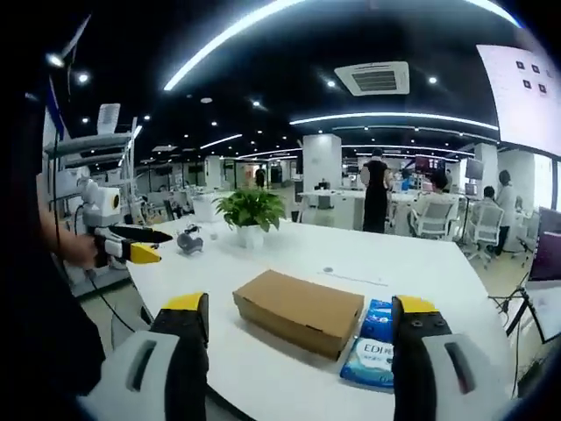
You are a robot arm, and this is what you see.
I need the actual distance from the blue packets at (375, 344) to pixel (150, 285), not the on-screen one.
2.6 feet
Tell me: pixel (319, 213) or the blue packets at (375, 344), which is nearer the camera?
the blue packets at (375, 344)
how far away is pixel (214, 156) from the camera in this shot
20.6 feet
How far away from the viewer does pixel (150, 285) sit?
1.7 feet
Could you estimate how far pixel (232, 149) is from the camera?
20.2 feet
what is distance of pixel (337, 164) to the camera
19.3 feet
